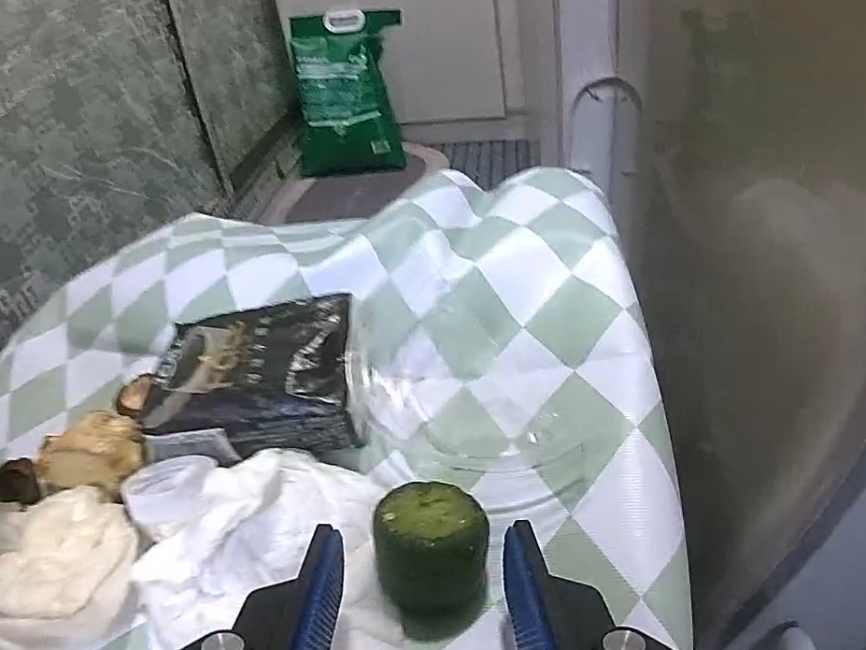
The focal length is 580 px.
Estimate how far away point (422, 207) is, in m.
0.240
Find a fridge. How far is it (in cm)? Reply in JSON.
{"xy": [798, 132], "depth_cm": 14.8}
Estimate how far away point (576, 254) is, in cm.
20.9
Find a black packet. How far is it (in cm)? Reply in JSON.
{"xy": [265, 366], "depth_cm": 17.3}
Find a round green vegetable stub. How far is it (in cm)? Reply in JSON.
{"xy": [431, 553], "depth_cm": 12.5}
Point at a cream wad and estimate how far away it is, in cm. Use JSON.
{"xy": [50, 571], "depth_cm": 13.5}
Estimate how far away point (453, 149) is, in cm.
137.4
